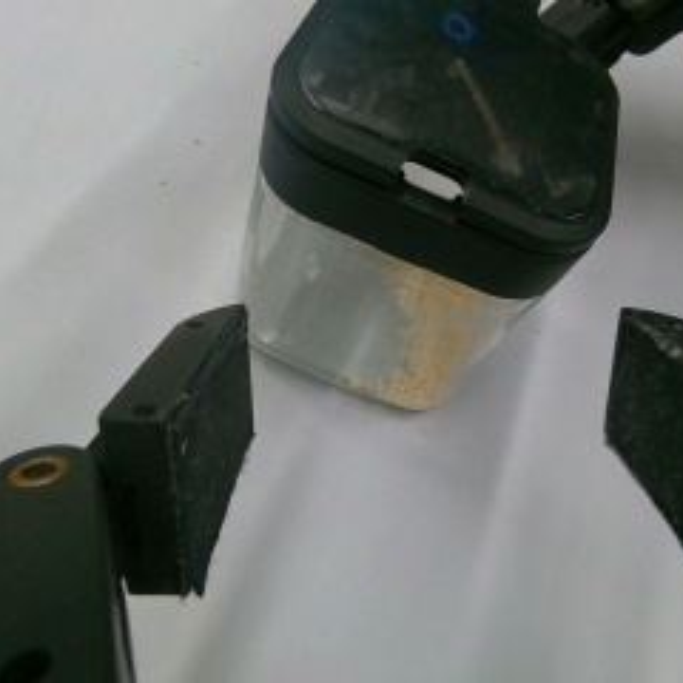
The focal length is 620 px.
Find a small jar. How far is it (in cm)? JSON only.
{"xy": [433, 189], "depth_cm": 12.3}
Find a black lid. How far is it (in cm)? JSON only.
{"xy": [439, 83], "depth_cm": 13.1}
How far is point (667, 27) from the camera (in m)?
0.186
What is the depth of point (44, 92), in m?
0.211
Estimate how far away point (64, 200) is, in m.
0.192
